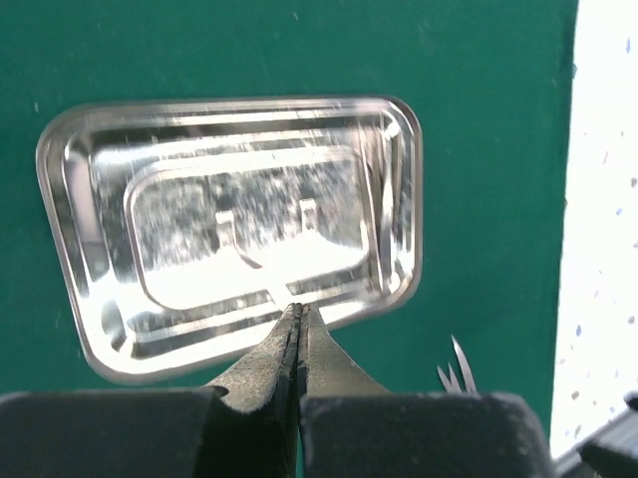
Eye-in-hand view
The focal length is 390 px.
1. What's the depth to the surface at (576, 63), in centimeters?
Looks like 37.0 cm.
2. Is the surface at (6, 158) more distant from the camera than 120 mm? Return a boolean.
True
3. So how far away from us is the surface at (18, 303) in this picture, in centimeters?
Estimated at 21.4 cm.
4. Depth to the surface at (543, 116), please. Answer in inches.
The depth is 14.4 in.
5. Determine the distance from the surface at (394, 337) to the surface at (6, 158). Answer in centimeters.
Roughly 29.6 cm.
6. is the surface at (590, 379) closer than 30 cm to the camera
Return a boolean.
False
